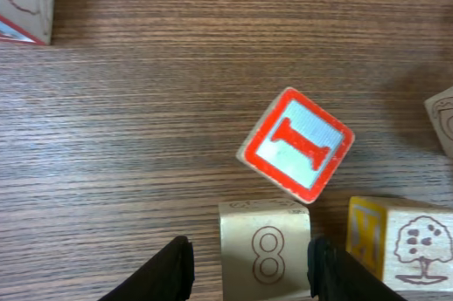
**In a list sorted by decreasing x-coordinate, would an object exactly at the image centre come after or before the red-faced cube at pixel (296, 146)?**
After

**From the camera's view, which way should the tree drawing not be slid if it is meant to get closer to the red-faced cube at pixel (296, 146) sideways: left or right?**
Right

